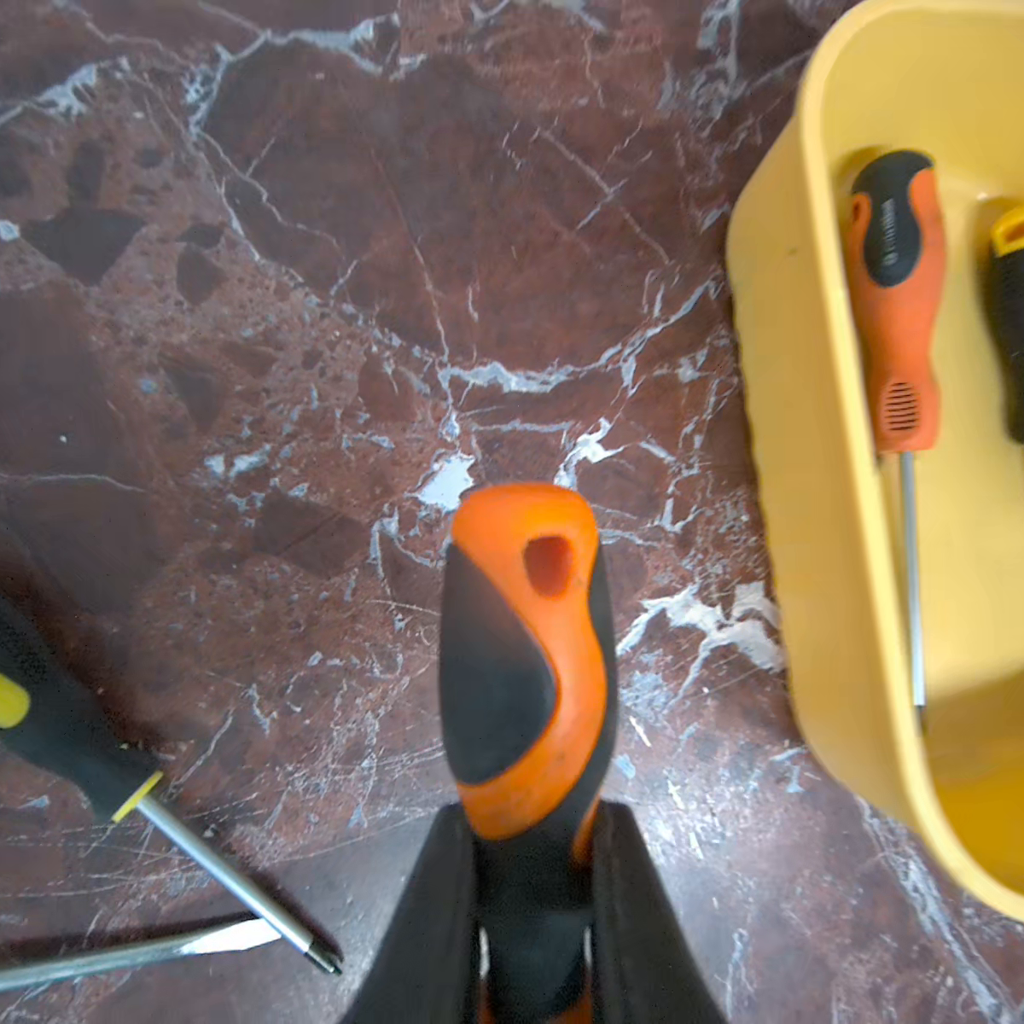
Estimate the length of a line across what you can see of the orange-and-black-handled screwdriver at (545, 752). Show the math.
Actual size ≈ 2.2 cm
Endpoints: (446, 756), (611, 751)
Apparent size = sqrt((611 - 446)^2 + (756 - 751)^2) = 165 px
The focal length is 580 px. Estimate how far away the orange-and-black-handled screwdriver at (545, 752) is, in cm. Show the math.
Depth = focal length * actual size / apparent size = 580 * 2.2 / 165 = 7.7 cm
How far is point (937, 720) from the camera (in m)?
0.217
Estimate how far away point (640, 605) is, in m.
0.201
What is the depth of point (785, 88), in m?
0.236
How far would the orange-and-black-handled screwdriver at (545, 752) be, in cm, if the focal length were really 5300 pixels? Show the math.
Depth = focal length * actual size / apparent size = 5300 * 2.2 / 165 = 70.7 cm
